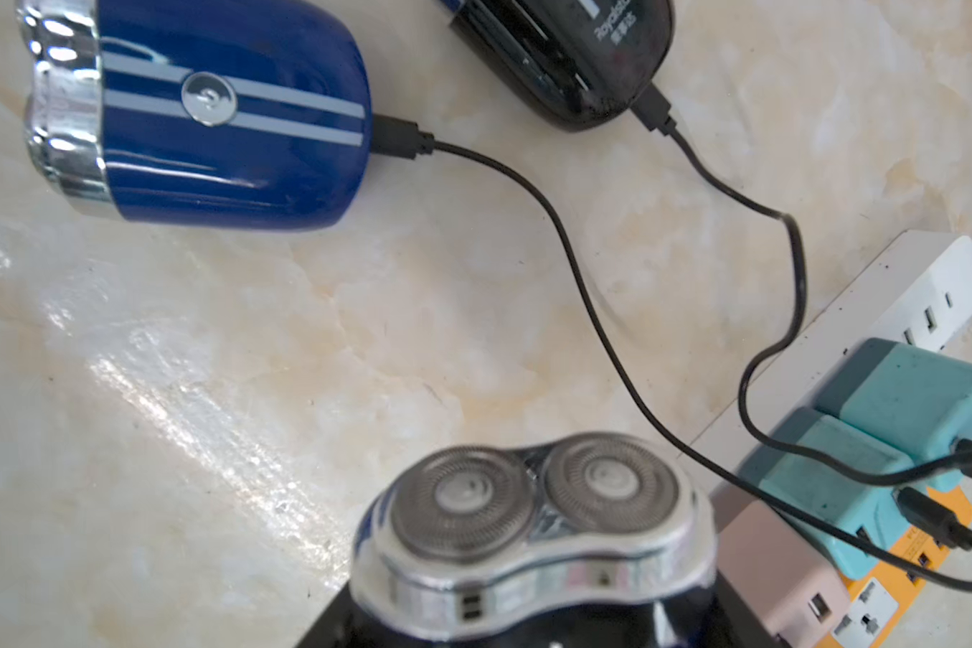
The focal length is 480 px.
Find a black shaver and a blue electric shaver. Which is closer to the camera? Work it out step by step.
Black shaver: at (551, 3), depth ≈ 12.9 cm
Blue electric shaver: at (529, 545), depth ≈ 6.6 cm
Compare the depths: 6.6 < 12.9
Closer: blue electric shaver
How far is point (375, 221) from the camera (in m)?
0.15
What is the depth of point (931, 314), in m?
0.21
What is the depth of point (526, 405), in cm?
18.5
